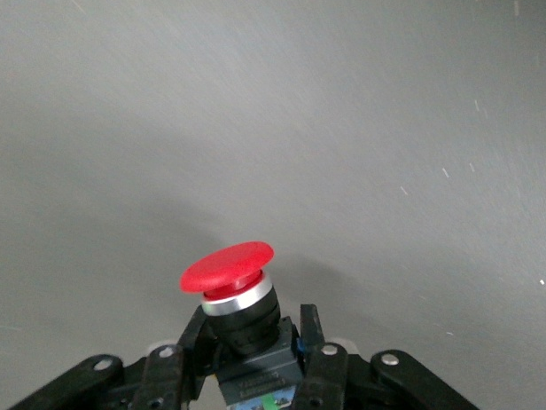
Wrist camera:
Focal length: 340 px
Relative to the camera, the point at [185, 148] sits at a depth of 22 cm.
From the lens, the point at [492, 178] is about 19 cm away.
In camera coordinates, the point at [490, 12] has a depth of 18 cm.
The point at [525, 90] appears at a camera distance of 19 cm.
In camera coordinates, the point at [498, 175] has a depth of 19 cm.
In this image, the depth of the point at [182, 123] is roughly 22 cm.
